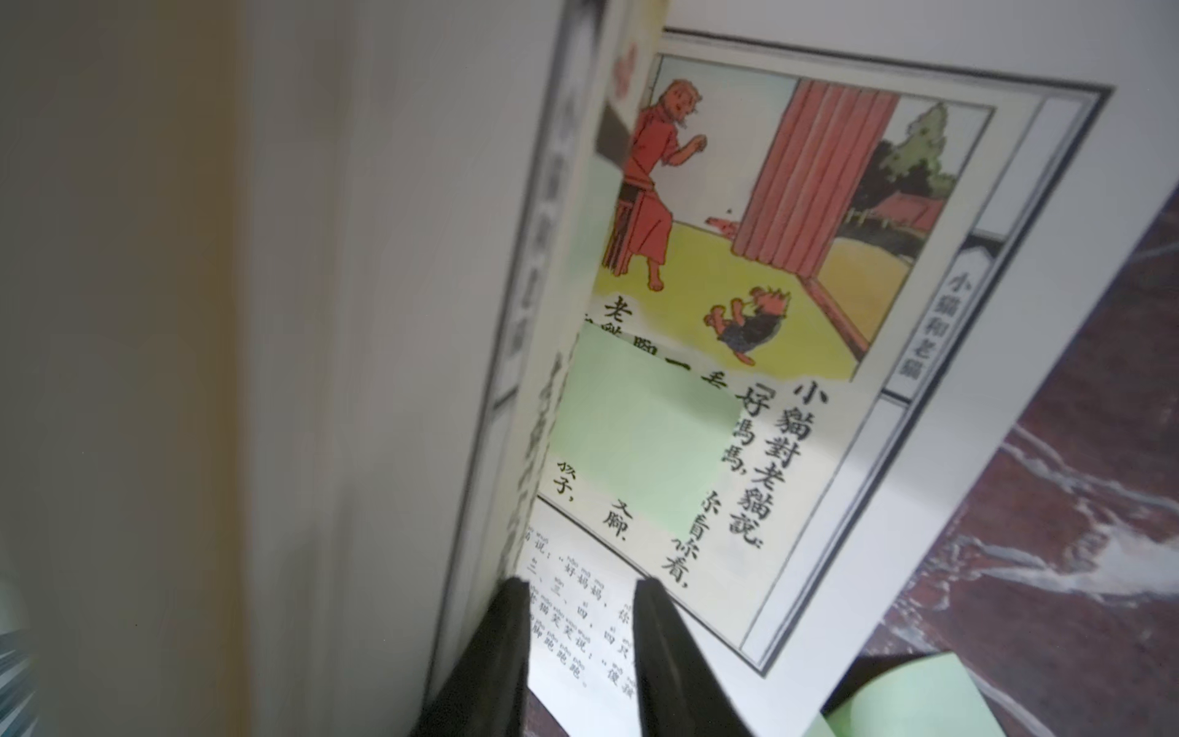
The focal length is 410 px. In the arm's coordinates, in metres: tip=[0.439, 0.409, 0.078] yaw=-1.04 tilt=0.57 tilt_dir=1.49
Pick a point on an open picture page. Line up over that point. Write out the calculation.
Open picture page: at (798, 268)
Where the gripper would land: (659, 491)
Offset right in the picture ≈ 0.038 m
Offset up in the picture ≈ 0.071 m
Picture right, in the arm's axes = (cos(yaw), sin(yaw)) = (cos(-1.04), sin(-1.04)) = (0.506, -0.862)
Picture up, in the arm's axes = (-sin(yaw), cos(yaw)) = (0.862, 0.506)
Move = offset right * picture right + offset up * picture up = 0.038 * (0.506, -0.862) + 0.071 * (0.862, 0.506) = (0.080, 0.003) m
Target = tip + move = (0.439, 0.409) + (0.080, 0.003) = (0.519, 0.412) m
Length of the move = sqrt(0.080^2 + 0.003^2) = 0.080 m
Lined up before moving (within 0.02 m)? 0.080 >= 0.02, so no
